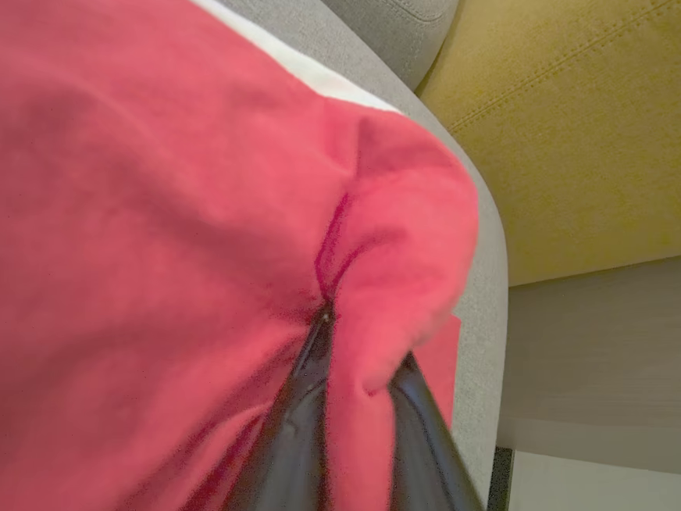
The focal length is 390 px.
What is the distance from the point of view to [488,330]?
27.2 centimetres

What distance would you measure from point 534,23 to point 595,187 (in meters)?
0.152

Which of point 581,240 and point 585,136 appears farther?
point 581,240

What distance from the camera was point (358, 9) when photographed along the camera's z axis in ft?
1.100

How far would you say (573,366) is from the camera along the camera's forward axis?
456 millimetres

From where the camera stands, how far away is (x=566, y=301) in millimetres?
498

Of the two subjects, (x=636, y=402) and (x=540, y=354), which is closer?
(x=636, y=402)

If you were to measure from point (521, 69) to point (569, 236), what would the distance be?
0.621ft

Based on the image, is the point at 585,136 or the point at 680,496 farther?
the point at 680,496

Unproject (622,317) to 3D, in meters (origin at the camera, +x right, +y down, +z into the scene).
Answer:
(0.333, 0.073, 0.438)

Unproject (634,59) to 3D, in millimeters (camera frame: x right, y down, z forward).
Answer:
(206, -138, 267)

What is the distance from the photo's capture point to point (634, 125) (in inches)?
11.68

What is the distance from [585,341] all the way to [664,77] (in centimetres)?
31.1

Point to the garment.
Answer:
(82, 203)

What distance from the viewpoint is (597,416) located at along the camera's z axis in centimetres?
40.9

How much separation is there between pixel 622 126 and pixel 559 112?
0.161 ft

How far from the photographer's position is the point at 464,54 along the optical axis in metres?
0.379

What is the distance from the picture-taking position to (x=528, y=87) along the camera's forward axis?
0.320m
